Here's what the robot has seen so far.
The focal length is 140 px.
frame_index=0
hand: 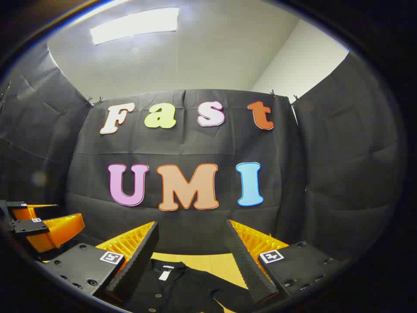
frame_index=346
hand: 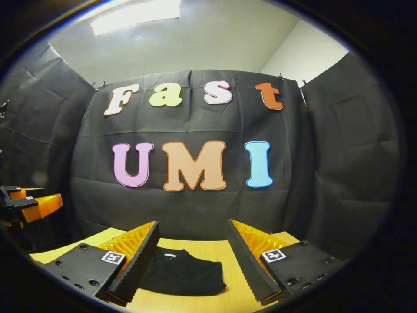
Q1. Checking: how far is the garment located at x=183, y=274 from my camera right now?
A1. 34.1 centimetres

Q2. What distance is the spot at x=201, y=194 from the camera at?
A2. 73.4 centimetres

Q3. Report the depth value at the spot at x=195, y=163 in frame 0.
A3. 84.0 centimetres

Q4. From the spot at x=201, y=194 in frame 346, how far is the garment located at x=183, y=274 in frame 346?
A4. 46.8 centimetres

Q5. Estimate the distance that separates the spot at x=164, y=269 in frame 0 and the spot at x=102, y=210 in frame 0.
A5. 56.7 centimetres

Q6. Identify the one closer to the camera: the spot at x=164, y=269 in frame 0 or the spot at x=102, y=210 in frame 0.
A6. the spot at x=164, y=269 in frame 0

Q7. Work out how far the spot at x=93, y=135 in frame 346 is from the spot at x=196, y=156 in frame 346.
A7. 79.4 centimetres

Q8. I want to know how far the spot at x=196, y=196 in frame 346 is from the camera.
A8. 73.1 centimetres

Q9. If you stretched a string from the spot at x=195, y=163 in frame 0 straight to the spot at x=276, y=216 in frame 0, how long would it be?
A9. 64.3 centimetres

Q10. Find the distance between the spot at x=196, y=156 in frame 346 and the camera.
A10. 78.0 centimetres

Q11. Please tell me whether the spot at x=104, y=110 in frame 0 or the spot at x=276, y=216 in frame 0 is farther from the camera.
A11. the spot at x=104, y=110 in frame 0

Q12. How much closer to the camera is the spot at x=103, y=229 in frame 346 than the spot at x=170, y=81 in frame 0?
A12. 137.6 centimetres

